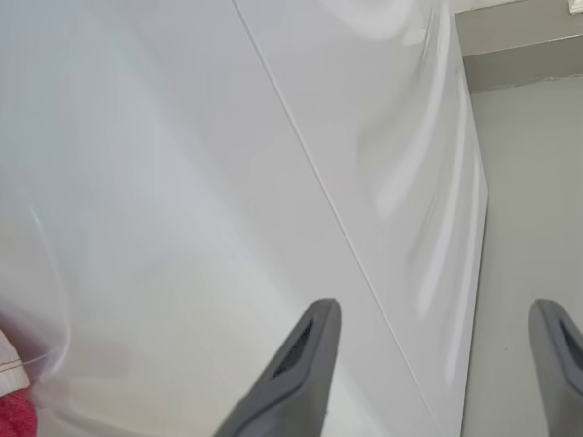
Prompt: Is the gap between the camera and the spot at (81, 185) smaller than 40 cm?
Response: Yes.

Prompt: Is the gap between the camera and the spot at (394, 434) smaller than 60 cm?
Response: Yes.

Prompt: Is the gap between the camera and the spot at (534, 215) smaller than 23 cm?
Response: No.

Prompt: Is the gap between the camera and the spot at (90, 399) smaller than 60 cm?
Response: Yes.

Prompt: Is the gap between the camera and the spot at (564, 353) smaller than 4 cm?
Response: No.

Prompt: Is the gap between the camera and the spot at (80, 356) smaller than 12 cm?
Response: No.

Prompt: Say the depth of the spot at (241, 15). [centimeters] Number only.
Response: 17.2

